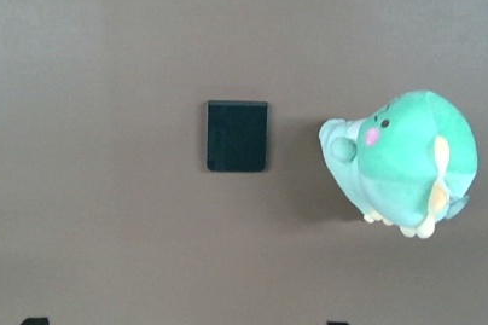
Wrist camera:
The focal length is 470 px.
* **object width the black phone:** 0.074 m.
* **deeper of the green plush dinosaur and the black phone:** The black phone.
